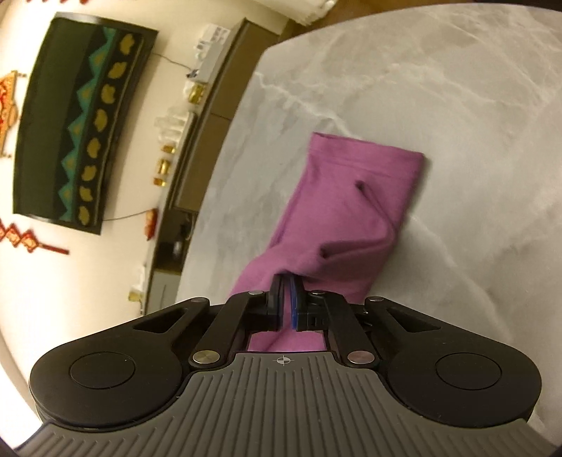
- Who's closer to the camera, the spot at pixel (194, 190) or the spot at pixel (139, 293)?
- the spot at pixel (194, 190)
- Who's closer to the camera, the spot at pixel (293, 28) or the spot at pixel (478, 76)?
- the spot at pixel (478, 76)
- Who's closer to the camera, the spot at pixel (477, 207) or the spot at pixel (411, 205)?
- the spot at pixel (477, 207)
- how far apart the spot at pixel (477, 207) and the spot at pixel (411, 205)
Answer in m.
- roughly 0.05 metres
- What's the as-the-crow-flies distance from the spot at pixel (194, 190) to the spot at pixel (139, 293)? Answer in m.
- roughly 1.21 metres
- What's the distance from my viewpoint to the spot at pixel (143, 73)? Answer in m.
- roughly 1.26 metres
